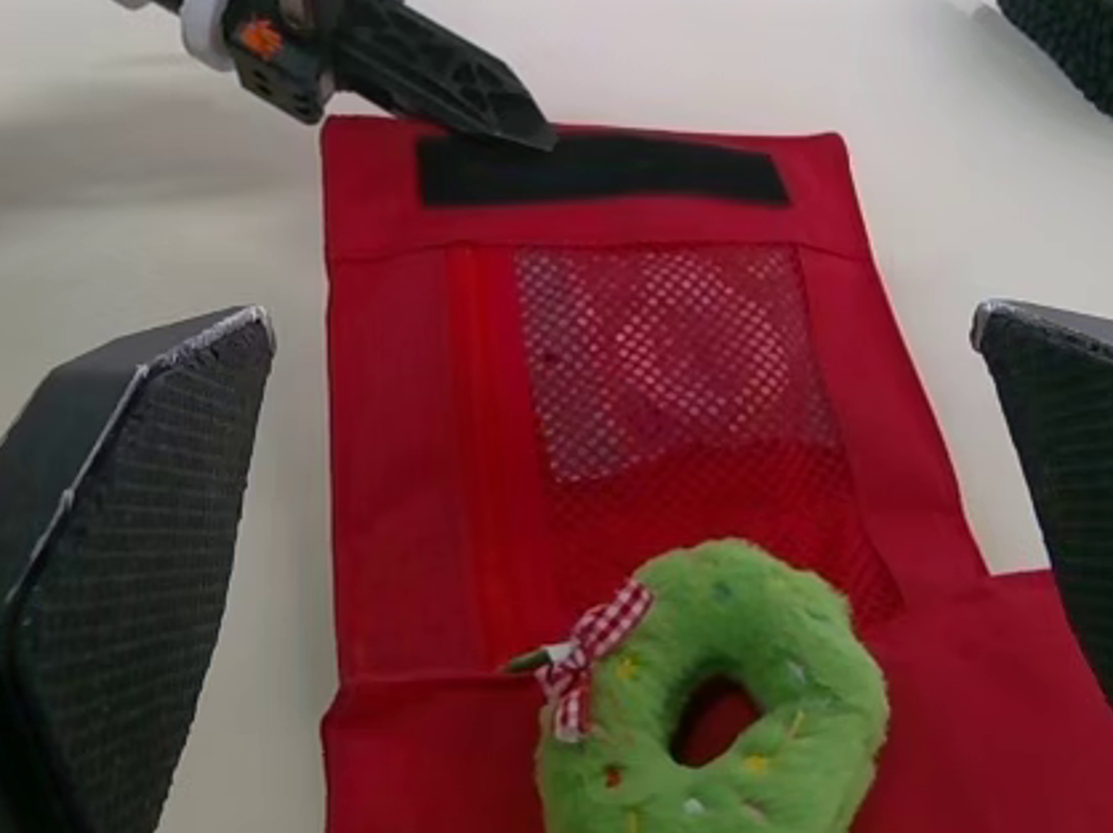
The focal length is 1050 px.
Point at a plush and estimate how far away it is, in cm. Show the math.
Position in the image: (725, 749)
Edge pixels: (537, 770), (888, 705)
Size in pixels = √((888 − 537)² + (770 − 705)²) = 357 px
Physical size ≈ 7.1 cm
Depth = focal length × physical size ÷ size in pixels = 1050 × 7.1 ÷ 357 = 20.9 cm
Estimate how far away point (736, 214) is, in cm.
36.7
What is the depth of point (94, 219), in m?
0.36
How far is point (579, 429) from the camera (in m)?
0.30
